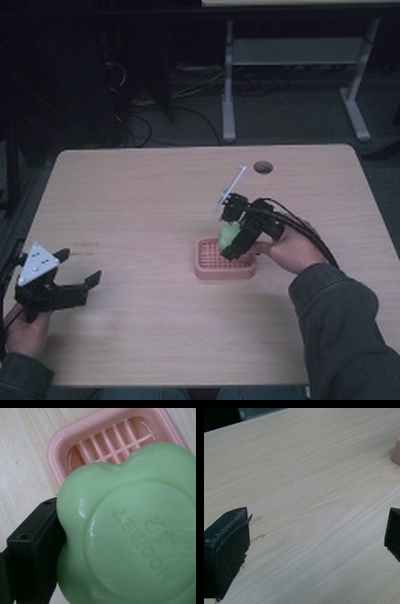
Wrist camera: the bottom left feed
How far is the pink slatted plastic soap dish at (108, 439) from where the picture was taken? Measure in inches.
6.1 in
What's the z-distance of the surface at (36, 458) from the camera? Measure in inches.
7.1 in
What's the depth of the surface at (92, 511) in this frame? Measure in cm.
7.0 cm
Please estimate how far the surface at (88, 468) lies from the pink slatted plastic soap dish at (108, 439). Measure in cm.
8.8 cm
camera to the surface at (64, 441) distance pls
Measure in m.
0.146 m
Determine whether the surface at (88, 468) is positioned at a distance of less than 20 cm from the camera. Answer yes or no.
yes
